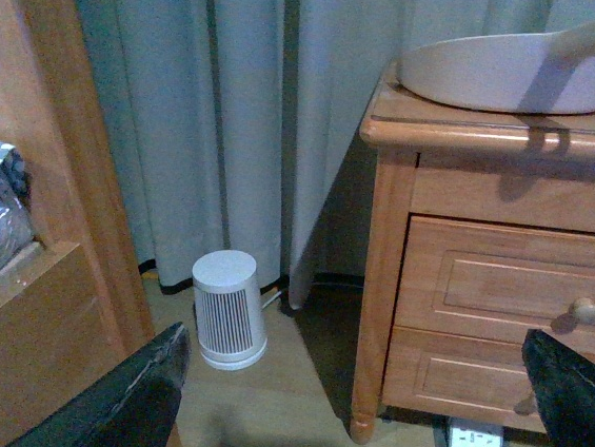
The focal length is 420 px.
Determine the left-right offset of the pale handle at 587,312 from the fingertips. Answer: Right: 25.3 cm
What distance is the pale handle at 587,312 from the camera at? Answer: 40.5 cm
